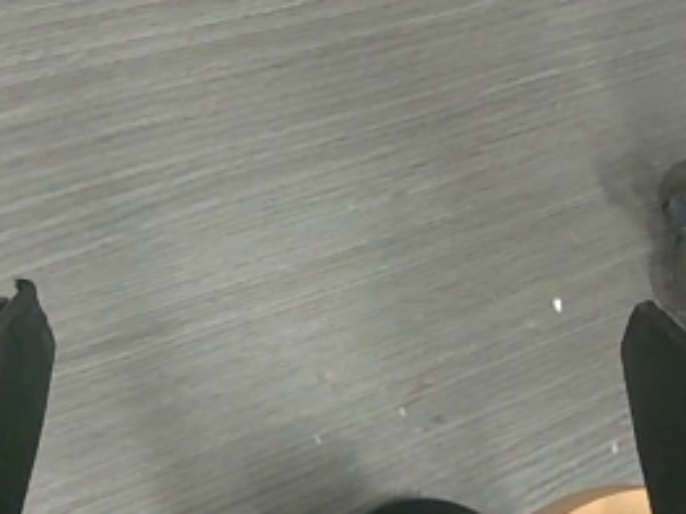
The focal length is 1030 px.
distance from camera to the spot at pixel column 345, row 275 ... 37.9 cm
distance from camera to the spot at pixel column 416, row 16 ... 40.3 cm
distance from camera to the spot at pixel column 350, row 369 ... 37.6 cm
distance from camera to the spot at pixel column 538, row 379 ... 40.4 cm
distance from camera to the spot at pixel column 207, row 76 ... 36.8 cm
distance from camera to the spot at pixel column 374, row 215 ... 38.7 cm
